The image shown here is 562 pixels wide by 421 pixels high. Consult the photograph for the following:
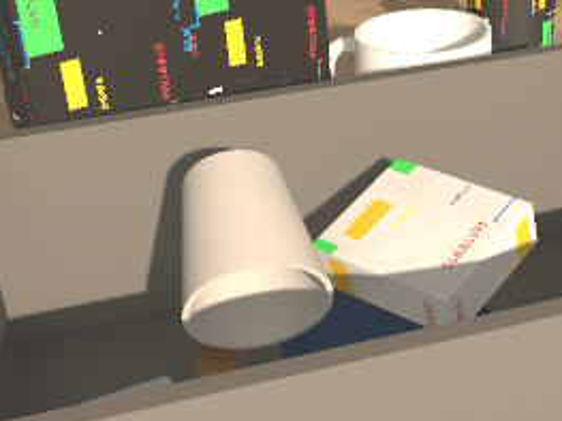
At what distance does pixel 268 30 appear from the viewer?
0.687 m

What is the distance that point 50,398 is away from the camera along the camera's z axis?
585 millimetres

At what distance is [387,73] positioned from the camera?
62.4 cm

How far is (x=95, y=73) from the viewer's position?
64.1cm

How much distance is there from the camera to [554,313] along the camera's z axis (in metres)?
0.400

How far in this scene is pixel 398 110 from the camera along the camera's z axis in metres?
0.629

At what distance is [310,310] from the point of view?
0.541 m

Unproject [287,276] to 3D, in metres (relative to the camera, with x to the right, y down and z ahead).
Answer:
(0.003, 0.033, 0.557)

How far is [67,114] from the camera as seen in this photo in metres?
0.642

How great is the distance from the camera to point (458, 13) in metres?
0.779
